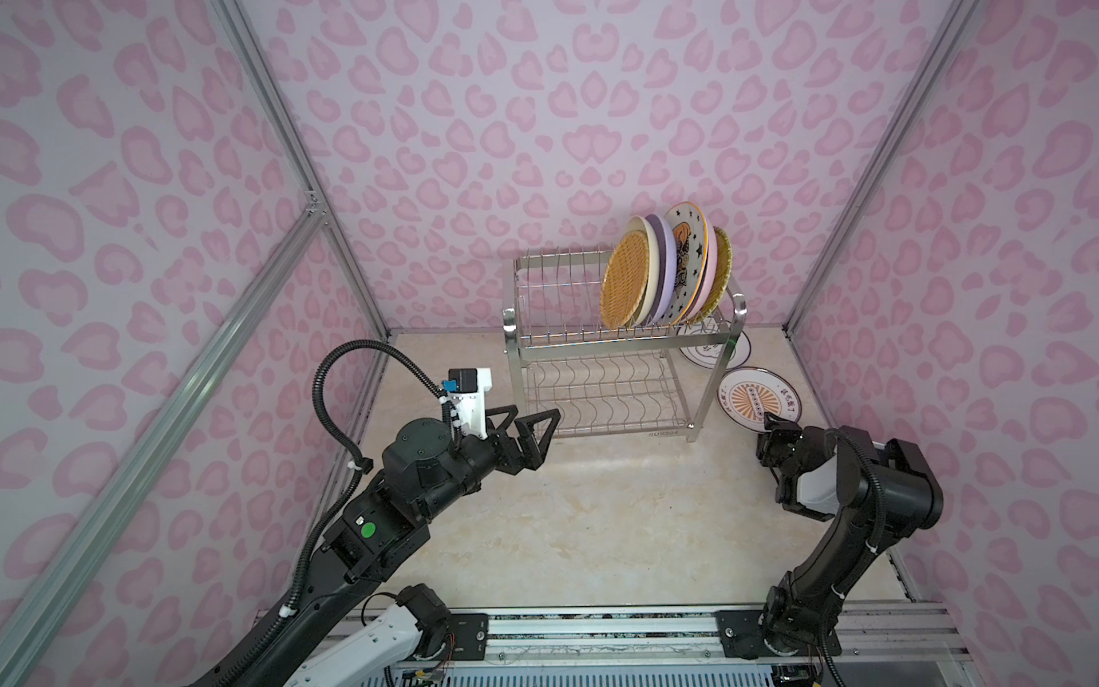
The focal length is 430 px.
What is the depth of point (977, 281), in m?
0.71
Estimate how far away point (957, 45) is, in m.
0.72
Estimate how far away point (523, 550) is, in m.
0.85
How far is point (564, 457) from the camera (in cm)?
97.2
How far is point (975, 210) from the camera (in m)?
0.72
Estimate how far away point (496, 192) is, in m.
0.96
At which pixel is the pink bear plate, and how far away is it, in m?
(711, 276), 0.680 m
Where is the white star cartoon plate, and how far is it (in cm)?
(688, 221), 74.2 cm
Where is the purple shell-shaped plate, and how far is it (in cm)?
(668, 254), 67.6 cm
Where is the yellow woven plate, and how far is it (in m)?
(725, 272), 0.700 m
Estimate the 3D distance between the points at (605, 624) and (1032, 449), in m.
0.73
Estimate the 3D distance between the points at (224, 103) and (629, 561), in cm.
107.3
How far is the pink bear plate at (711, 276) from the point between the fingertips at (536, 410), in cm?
34.7
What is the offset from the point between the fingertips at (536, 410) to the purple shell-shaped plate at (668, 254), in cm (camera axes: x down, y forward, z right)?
-24.1, 4.8, 20.5
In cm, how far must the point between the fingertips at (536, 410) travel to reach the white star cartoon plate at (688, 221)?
42.1
